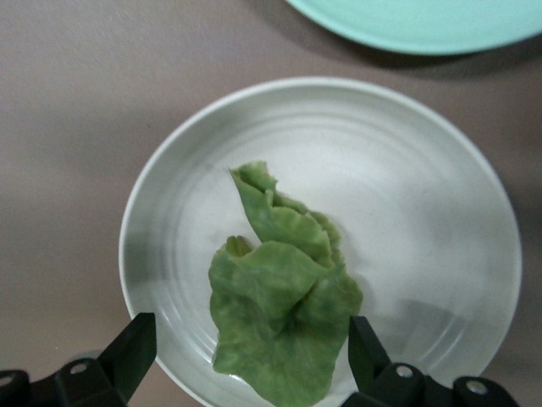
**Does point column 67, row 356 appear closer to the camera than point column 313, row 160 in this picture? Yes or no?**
no

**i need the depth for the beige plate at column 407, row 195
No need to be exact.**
approx. 16 centimetres

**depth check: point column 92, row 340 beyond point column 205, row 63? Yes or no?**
yes

